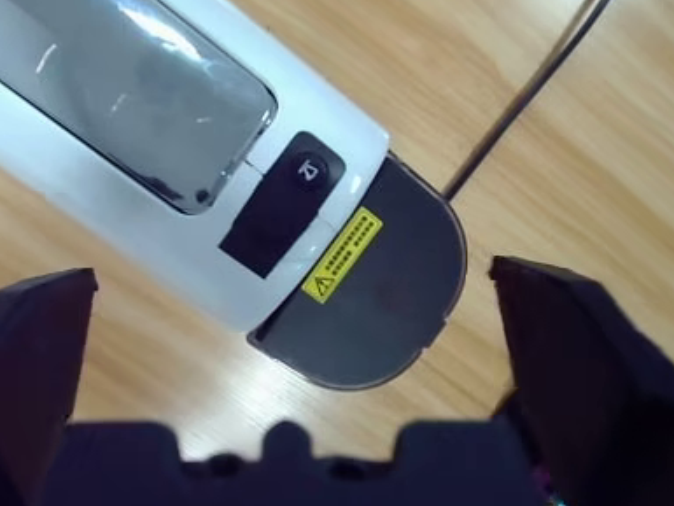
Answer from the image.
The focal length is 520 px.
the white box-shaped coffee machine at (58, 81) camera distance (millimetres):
160
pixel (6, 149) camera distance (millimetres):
172
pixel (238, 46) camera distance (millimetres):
176
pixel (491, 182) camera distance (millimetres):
430
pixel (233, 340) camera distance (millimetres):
386
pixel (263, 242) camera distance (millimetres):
173
